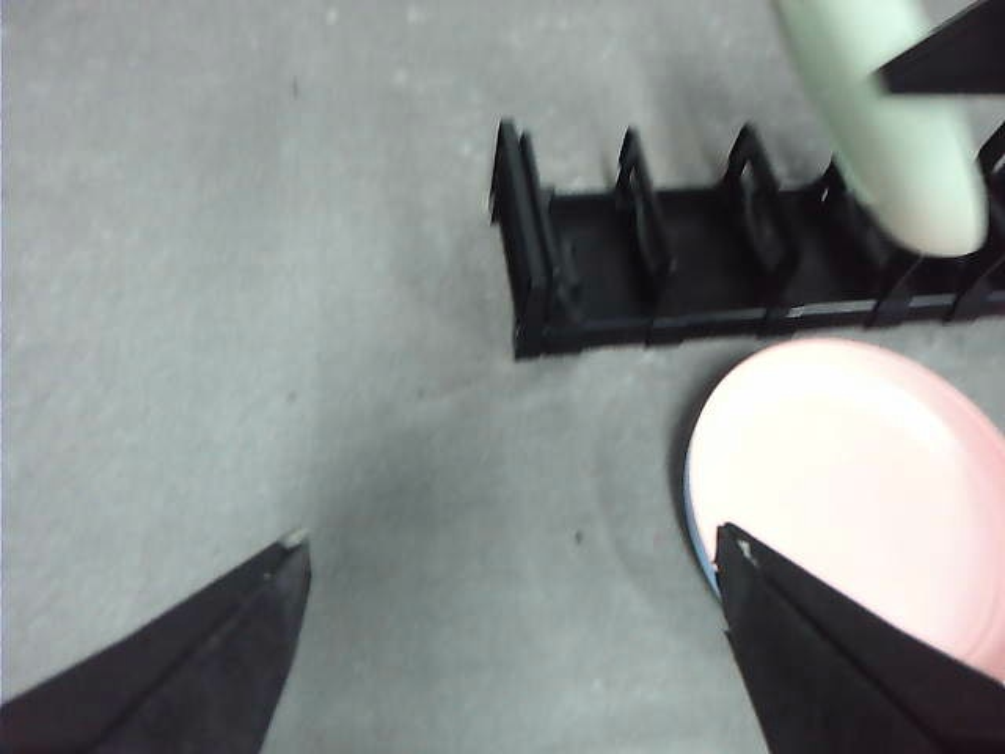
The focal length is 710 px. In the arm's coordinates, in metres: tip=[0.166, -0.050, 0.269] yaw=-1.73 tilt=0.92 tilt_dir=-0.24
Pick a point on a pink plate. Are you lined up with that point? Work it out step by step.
Pink plate: at (864, 473)
Where the gripper would land if lowered straight down: (464, 724)
Offset right in the image ≈ 0.229 m
Offset up in the image ≈ 0.133 m
Image right, in the arm's axes = (cos(yaw), sin(yaw)) = (cos(-1.73), sin(-1.73)) = (-0.159, -0.987)
Image up, in the arm's axes = (-sin(yaw), cos(yaw)) = (0.987, -0.159)
Move = offset right × image right + offset up × image up = 0.229 × (-0.159, -0.987) + 0.133 × (0.987, -0.159) = (0.095, -0.247) m
New position = tip + move = (0.166, -0.050) + (0.095, -0.247) = (0.261, -0.297) m
Distance to move = √(0.095² + (-0.247)²) = 0.265 m
Lined up (within 0.02 m)? 0.265 ≥ 0.02, so no
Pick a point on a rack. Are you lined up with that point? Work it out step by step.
Rack: at (707, 259)
Where the gripper would land if lowered straight down: (464, 724)
Offset right in the image ≈ 0.150 m
Offset up in the image ≈ 0.275 m
Image right, in the arm's axes = (cos(yaw), sin(yaw)) = (cos(-1.73), sin(-1.73)) = (-0.159, -0.987)
Image up, in the arm's axes = (-sin(yaw), cos(yaw)) = (0.987, -0.159)
Move = offset right × image right + offset up × image up = 0.150 × (-0.159, -0.987) + 0.275 × (0.987, -0.159) = (0.248, -0.192) m
New position = tip + move = (0.166, -0.050) + (0.248, -0.192) = (0.414, -0.242) m
Distance to move = √(0.248² + (-0.192)²) = 0.314 m
Lined up (within 0.02 m)? 0.314 ≥ 0.02, so no
